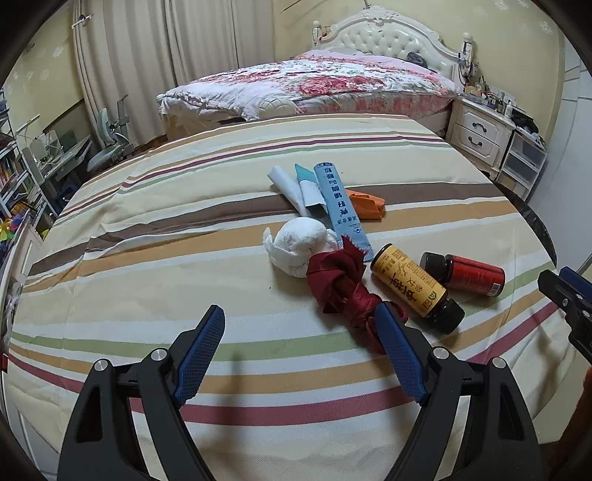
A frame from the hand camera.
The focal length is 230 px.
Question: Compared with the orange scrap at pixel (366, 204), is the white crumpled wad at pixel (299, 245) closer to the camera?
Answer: Yes

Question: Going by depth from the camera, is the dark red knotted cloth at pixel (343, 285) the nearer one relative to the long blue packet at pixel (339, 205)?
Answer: Yes

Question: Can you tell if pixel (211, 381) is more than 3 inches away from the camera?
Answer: Yes

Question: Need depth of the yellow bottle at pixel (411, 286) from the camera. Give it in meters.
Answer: It's roughly 0.125 meters from the lens.

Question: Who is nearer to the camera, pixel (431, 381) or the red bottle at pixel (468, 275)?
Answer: Pixel (431, 381) is nearer the lens.

